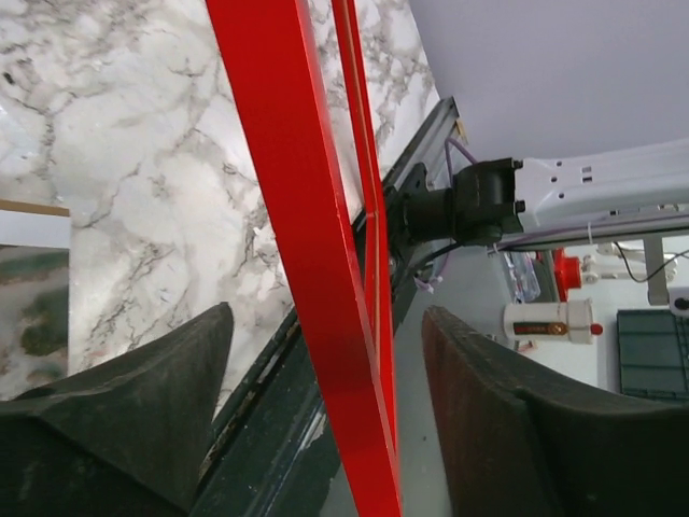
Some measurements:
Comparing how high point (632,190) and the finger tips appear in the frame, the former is higher.
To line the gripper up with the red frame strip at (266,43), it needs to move 1.1 centimetres left.
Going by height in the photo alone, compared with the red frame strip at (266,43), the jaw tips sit lower.
